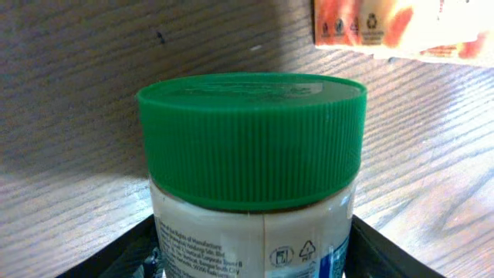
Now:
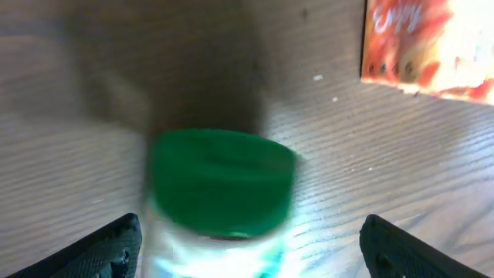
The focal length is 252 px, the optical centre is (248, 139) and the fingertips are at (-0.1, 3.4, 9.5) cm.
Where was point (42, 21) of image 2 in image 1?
out of view
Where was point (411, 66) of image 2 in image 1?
[374, 19]
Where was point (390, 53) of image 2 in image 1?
[346, 5]
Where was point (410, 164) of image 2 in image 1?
[388, 146]
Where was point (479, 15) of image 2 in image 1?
out of view
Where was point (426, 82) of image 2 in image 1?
[397, 39]
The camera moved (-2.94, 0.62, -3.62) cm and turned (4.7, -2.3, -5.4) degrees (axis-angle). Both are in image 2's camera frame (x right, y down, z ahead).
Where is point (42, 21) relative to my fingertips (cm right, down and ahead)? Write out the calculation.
Match in image 1: out of view, so can't triangulate
Estimated depth ≈ 11.1 cm
Right of the camera ≈ -9.3 cm
Down from the camera ≈ -5.3 cm
From the fingertips = (right, down, depth) - fingertips = (-9.3, -5.3, 11.1) - (-0.1, 3.4, 9.5) = (-9.2, -8.7, 1.6) cm
Between the fingers? no
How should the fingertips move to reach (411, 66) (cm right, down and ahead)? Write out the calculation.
Match in image 1: (374, 19)
Lens distortion: small
Without the rotation = (374, 19) rotated by (-4.7, 2.3, 5.4) degrees = (392, 54)
Shift in x = 392 - 411 = -19 px
Pixels from centre = 392 - 248 = 144 px
Depth = (focal length × move right - pixels from centre × move ahead) / shift = (252 × (-2.94) - 144 × (-3.62)) / (-19) = (-740.88 - (-521.28)) / (-19) = -219.6 / (-19) = 11.6 cm
Right of the camera = (x - centre x) × depth / focal length = (411 - 248) × 11.6 / 252 = 7.5 cm
Down from the camera = (y - centre y) × depth / focal length = (66 - 139) × 11.6 / 252 = -3.4 cm
From the fingertips = (right, down, depth) - fingertips = (7.5, -3.4, 11.6) - (-0.1, 3.4, 9.5) = (7.6, -6.8, 2.1) cm
Between the fingers? no
